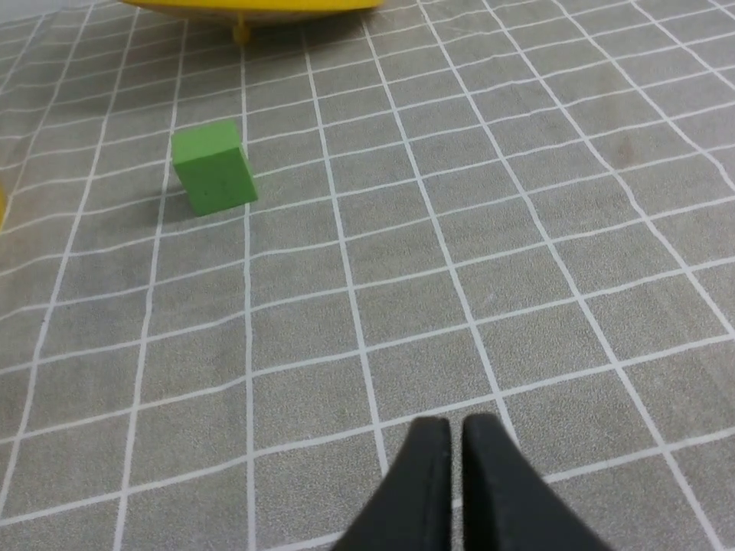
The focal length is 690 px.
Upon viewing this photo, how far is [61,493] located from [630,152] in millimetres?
315

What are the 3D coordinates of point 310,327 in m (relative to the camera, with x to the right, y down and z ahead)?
(-0.026, 0.024, 0.315)

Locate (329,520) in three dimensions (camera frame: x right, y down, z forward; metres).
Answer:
(-0.013, 0.086, 0.244)

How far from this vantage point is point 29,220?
428 mm

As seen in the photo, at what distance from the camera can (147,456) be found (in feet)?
0.919

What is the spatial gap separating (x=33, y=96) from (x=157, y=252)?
272 millimetres

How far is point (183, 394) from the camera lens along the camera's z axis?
0.988 feet

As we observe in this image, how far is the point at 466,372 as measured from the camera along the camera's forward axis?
280mm

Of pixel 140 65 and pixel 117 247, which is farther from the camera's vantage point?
pixel 140 65

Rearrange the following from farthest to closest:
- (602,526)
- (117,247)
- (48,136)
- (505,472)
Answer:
(48,136)
(117,247)
(602,526)
(505,472)

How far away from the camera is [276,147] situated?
443 millimetres

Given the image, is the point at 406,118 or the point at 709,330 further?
the point at 406,118

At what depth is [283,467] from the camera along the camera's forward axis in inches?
10.33

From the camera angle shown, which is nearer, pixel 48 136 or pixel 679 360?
pixel 679 360

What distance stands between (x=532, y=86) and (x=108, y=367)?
0.984 feet

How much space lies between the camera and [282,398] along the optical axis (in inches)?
11.30

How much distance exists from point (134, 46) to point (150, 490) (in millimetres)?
457

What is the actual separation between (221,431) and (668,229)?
0.221 m

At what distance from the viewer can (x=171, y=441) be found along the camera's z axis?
284 millimetres

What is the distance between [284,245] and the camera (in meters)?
0.365

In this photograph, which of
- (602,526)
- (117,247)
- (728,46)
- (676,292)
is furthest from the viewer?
(728,46)

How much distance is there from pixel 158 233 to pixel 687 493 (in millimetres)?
295

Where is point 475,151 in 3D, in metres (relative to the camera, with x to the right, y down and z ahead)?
(0.062, -0.072, 0.399)
